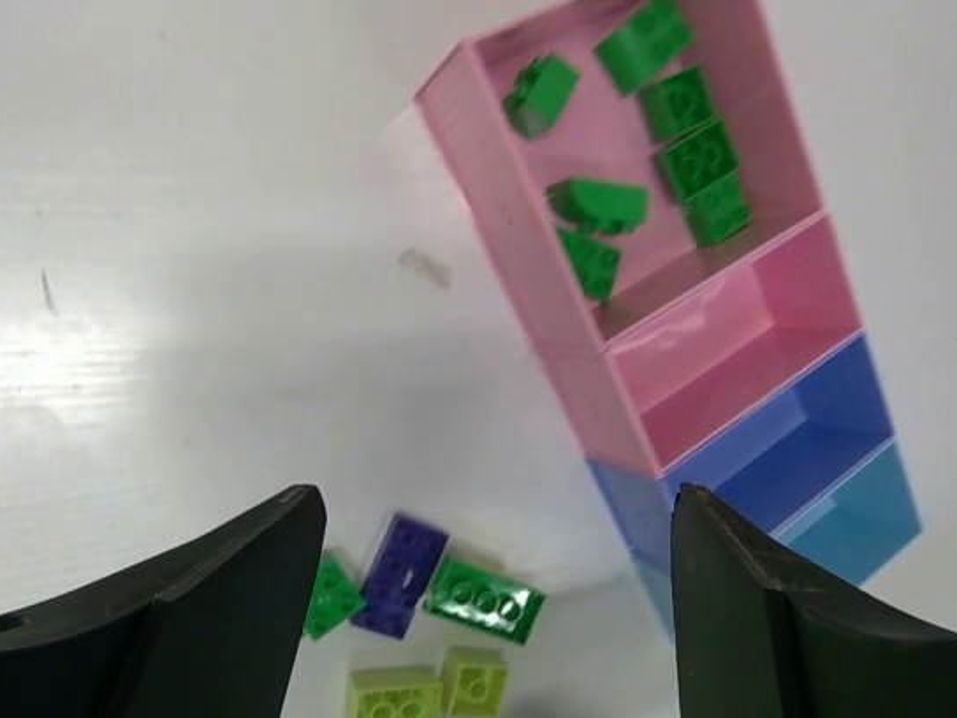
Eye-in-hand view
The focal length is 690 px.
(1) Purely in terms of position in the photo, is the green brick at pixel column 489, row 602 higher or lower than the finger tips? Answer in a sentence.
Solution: The green brick at pixel column 489, row 602 is lower in the photo.
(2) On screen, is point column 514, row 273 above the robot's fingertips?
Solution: Yes.
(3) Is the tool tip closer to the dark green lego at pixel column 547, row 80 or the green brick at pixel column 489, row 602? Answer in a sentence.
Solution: The answer is the green brick.
